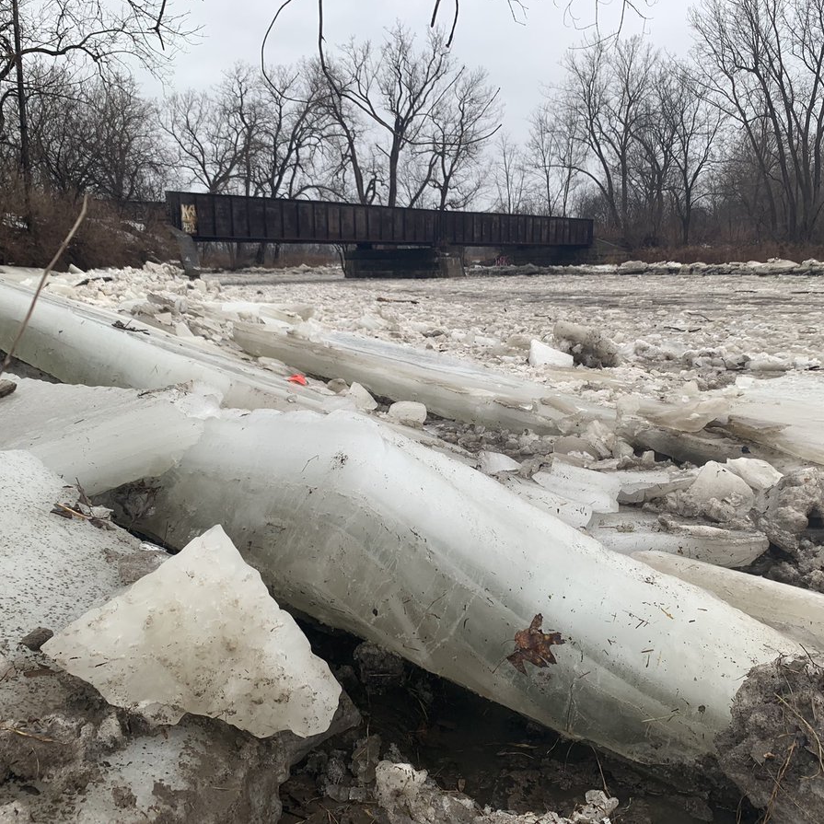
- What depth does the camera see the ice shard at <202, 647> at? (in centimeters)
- 158.6 centimeters
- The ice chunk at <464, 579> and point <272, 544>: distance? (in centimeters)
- 42.8 centimeters
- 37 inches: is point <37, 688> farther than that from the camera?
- yes
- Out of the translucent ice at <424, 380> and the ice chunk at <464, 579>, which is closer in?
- the ice chunk
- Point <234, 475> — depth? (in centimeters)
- 203.6 centimeters
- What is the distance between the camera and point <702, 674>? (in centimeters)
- 173.1 centimeters
